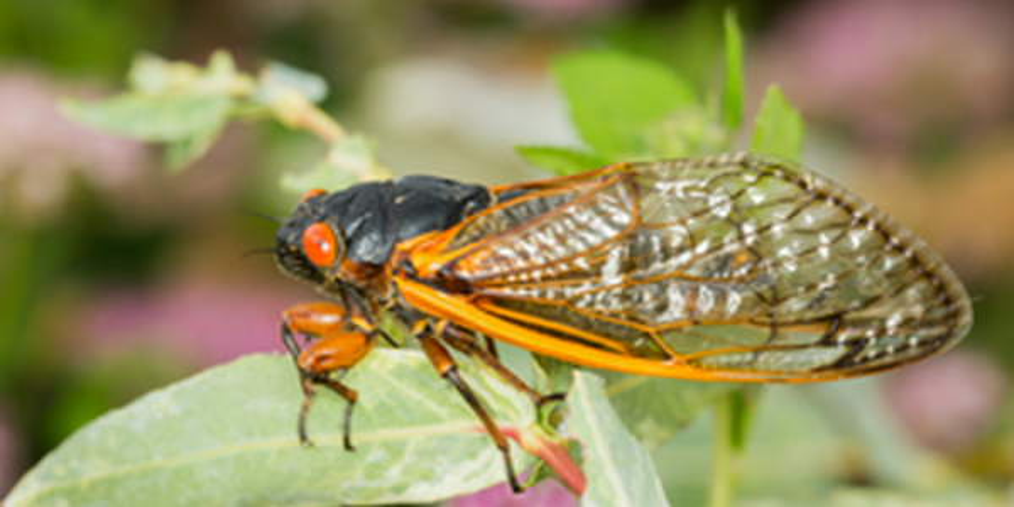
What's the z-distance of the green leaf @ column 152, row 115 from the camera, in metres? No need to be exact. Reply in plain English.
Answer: 0.09 m.
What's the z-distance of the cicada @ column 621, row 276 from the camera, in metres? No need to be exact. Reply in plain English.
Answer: 0.07 m.
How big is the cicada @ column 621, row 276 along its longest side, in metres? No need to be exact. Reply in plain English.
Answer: close to 0.04 m
